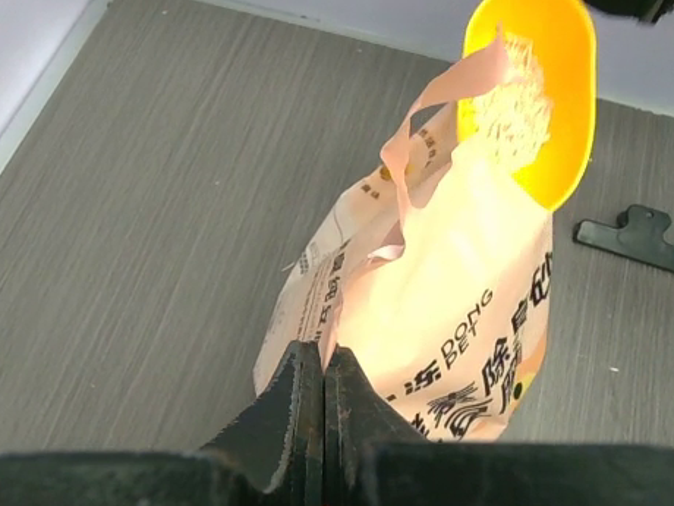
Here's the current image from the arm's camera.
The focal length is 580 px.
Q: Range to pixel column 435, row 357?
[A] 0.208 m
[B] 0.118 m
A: [A]
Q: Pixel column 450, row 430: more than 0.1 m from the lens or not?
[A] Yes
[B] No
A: [A]
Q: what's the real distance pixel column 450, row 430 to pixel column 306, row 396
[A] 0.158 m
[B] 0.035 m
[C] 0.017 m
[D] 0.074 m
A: [A]
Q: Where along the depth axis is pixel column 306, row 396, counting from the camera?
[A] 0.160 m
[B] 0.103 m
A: [B]
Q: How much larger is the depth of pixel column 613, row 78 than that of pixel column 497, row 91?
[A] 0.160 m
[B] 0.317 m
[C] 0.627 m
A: [B]
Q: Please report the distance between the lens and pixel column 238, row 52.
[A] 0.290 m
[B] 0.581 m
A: [B]
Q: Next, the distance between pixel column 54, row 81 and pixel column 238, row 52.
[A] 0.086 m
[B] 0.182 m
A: [B]
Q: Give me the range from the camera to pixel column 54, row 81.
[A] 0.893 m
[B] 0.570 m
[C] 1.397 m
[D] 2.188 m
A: [B]
